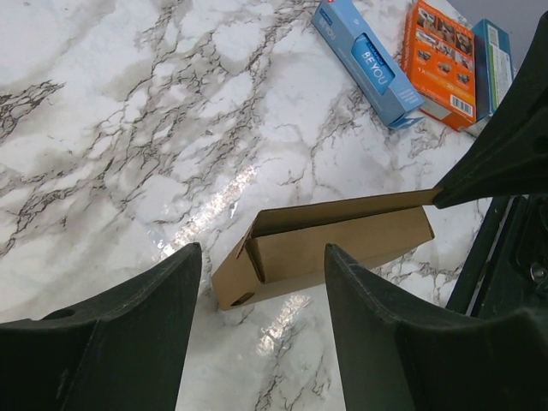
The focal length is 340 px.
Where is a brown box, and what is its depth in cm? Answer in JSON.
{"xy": [276, 260], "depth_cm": 17.0}
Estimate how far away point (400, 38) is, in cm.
45.1
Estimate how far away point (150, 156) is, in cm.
26.8
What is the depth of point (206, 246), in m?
0.259
